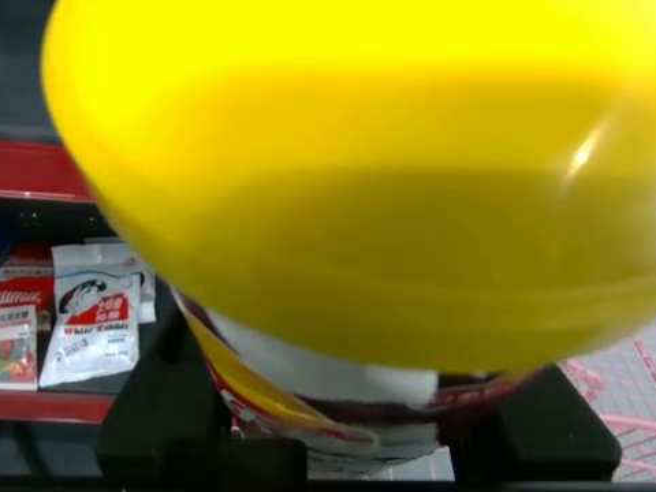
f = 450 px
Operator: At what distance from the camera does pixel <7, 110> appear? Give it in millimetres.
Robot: 320 mm
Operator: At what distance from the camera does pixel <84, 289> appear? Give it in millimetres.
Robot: 644 mm
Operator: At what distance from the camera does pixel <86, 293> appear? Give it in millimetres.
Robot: 641 mm
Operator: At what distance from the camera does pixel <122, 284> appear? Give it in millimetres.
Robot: 657 mm
